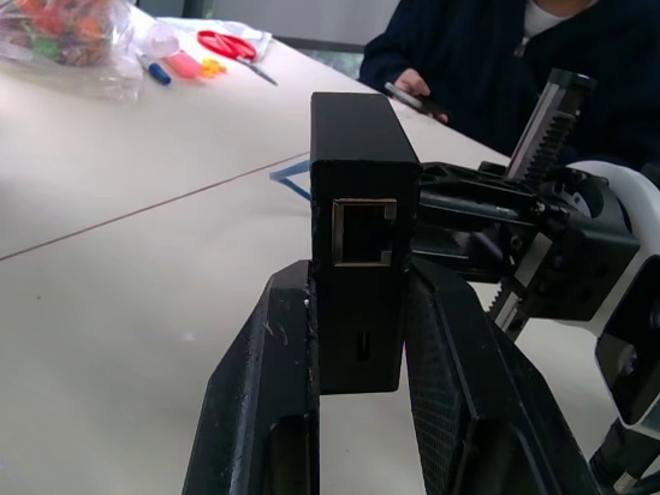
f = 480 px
Prompt: the surface at (226, 43) or the surface at (410, 183) nearer to camera
Response: the surface at (410, 183)

Prompt: the surface at (153, 105) or the surface at (218, 184) nearer to camera
Response: the surface at (218, 184)

Prompt: the surface at (210, 176) or the surface at (613, 288) nearer to camera
Response: the surface at (613, 288)

Prompt: How far do you reckon the surface at (196, 280) is from the surface at (226, 43)?
Response: around 18.4 in

Prompt: what depth is the surface at (196, 280) at
Response: around 10.3 in

Prompt: how far away is the surface at (153, 105) from the surface at (613, 288)
Response: around 15.2 in

Prompt: What is the direct line distance between the surface at (218, 184) and the surface at (410, 183)?
Response: around 11.3 in

